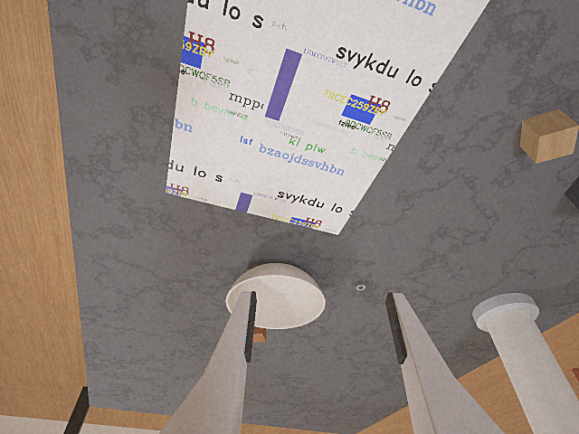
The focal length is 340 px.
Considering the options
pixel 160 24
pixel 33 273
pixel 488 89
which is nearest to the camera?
pixel 160 24

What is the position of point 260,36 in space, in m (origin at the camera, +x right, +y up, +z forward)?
(-0.023, 0.142, 0.267)

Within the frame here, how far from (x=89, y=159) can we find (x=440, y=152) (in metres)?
0.356

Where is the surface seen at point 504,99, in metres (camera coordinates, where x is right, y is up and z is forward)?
(0.191, 0.105, 0.302)

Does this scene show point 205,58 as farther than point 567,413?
No

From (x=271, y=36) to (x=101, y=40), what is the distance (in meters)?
0.135

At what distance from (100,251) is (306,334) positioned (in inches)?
14.20

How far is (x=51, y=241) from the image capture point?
1.621 m

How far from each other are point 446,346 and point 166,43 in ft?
2.166

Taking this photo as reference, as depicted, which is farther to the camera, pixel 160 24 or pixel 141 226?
pixel 141 226

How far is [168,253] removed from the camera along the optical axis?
0.451 metres

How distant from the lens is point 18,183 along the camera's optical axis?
137.5 cm

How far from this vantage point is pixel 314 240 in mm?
433

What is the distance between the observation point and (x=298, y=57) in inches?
10.93

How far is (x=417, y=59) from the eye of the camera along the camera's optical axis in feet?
0.914

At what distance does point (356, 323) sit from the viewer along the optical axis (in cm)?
57.7

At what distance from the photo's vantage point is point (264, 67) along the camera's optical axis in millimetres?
283

